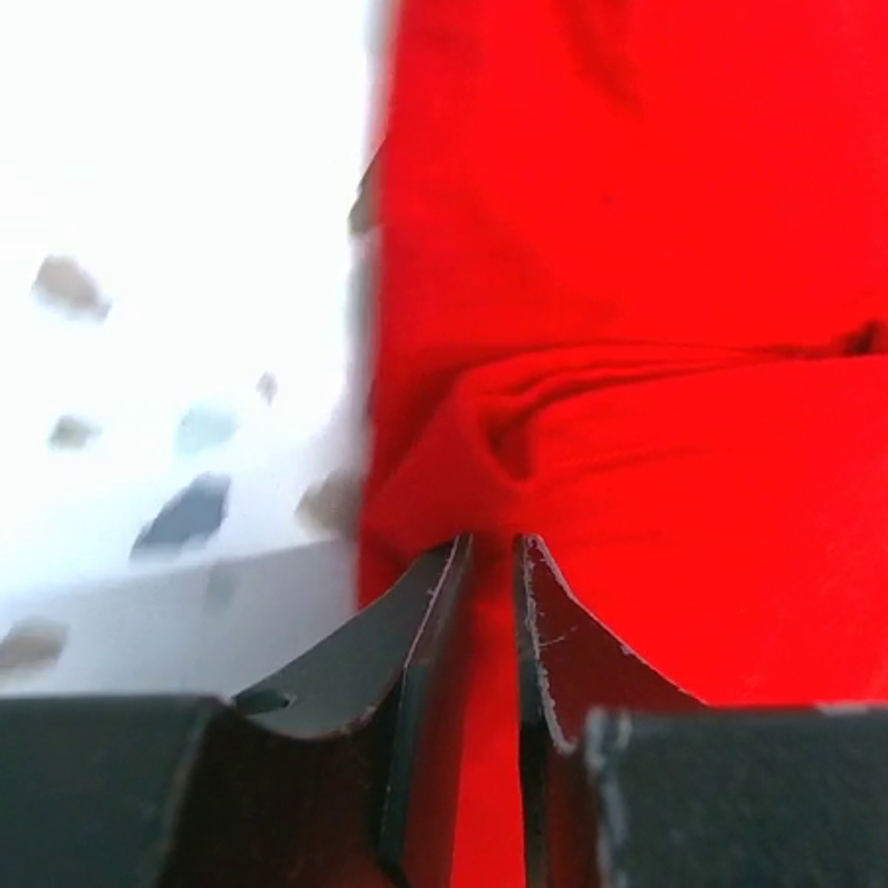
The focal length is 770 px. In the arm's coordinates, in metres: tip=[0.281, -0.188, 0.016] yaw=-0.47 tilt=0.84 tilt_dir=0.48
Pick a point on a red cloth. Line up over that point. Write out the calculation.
Red cloth: at (713, 197)
Where the gripper would land: (487, 547)
Gap right in the image ~ 0.055 m
Gap up in the image ~ 0.068 m
Image right, in the arm's axes = (cos(yaw), sin(yaw)) = (cos(-0.47), sin(-0.47)) = (0.892, -0.453)
Image up, in the arm's axes = (-sin(yaw), cos(yaw)) = (0.453, 0.892)
Move = gap right * image right + gap up * image up = 0.055 * (0.892, -0.453) + 0.068 * (0.453, 0.892) = (0.080, 0.036) m
Target = tip + move = (0.281, -0.188) + (0.080, 0.036) = (0.361, -0.152) m
Distance to move = sqrt(0.080**2 + 0.036**2) = 0.088 m
Already lined up (within 0.02 m)? 0.088 >= 0.02, so no
